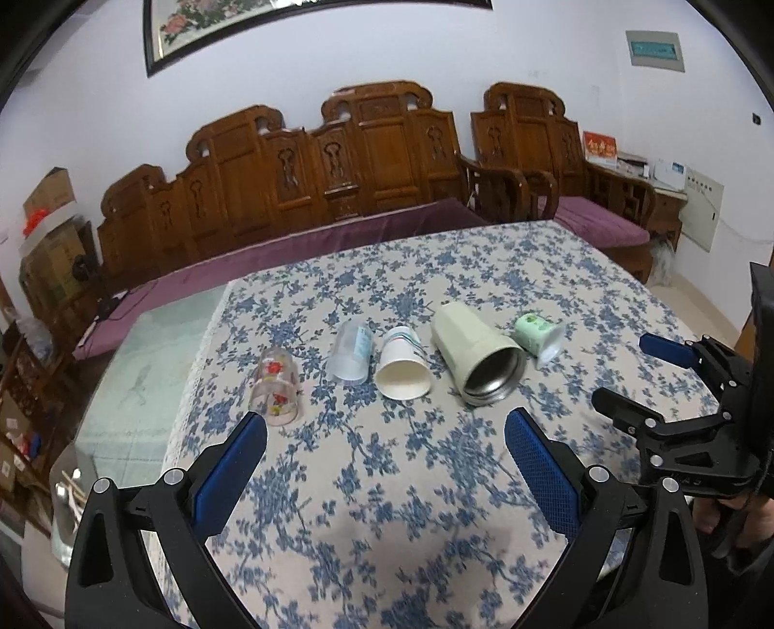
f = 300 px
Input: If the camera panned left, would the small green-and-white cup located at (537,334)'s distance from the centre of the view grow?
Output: yes
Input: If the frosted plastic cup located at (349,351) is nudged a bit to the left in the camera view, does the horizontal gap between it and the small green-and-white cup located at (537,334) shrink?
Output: no
